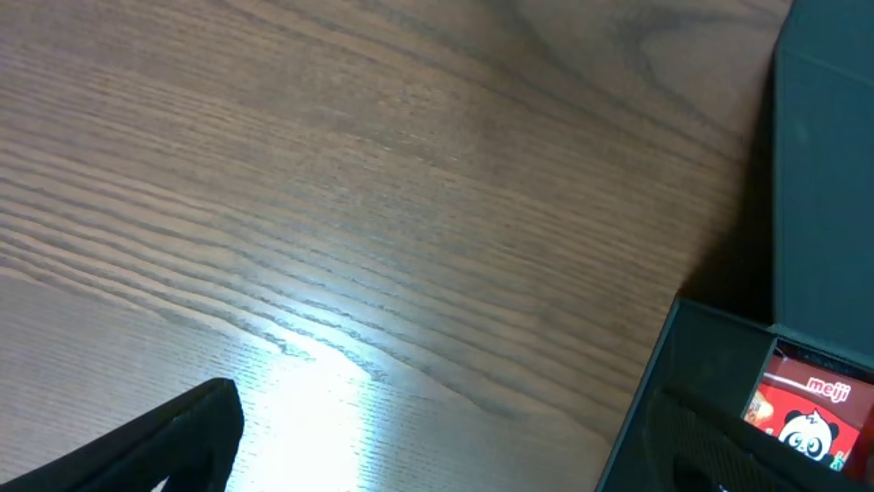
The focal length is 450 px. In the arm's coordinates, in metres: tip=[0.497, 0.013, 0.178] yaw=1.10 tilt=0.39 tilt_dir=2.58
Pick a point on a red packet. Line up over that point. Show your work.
Red packet: at (811, 405)
Where the gripper would land: (426, 281)
Gap right in the image ≈ 0.190 m
Gap up in the image ≈ -0.050 m
Image right, in the arm's axes = (cos(yaw), sin(yaw)) = (cos(1.10), sin(1.10)) = (0.454, 0.891)
Image up, in the arm's axes = (-sin(yaw), cos(yaw)) = (-0.891, 0.454)
Move = gap right * image right + gap up * image up = 0.190 * (0.454, 0.891) + (-0.050) * (-0.891, 0.454) = (0.131, 0.147) m
Target = tip + move = (0.497, 0.013) + (0.131, 0.147) = (0.628, 0.160) m
Length of the move = sqrt(0.131^2 + 0.147^2) = 0.197 m
Lined up to begin with (within 0.02 m)? 0.197 >= 0.02, so no
